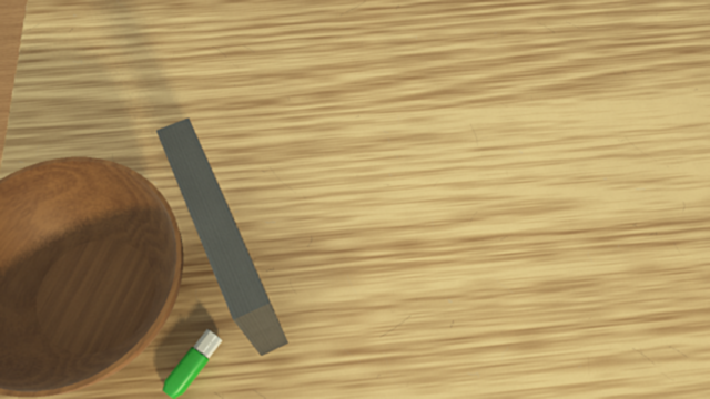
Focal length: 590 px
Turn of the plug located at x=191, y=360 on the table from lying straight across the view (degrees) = 56
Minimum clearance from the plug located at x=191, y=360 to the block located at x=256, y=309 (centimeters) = 2.0
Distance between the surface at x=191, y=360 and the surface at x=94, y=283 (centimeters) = 9.7
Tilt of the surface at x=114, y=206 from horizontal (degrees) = 59
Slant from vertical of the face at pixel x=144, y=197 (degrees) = 19
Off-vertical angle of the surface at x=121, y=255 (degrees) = 90
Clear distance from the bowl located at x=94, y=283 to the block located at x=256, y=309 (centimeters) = 1.2
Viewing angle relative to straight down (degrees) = 24
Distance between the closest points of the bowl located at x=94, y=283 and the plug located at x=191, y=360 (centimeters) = 2.6
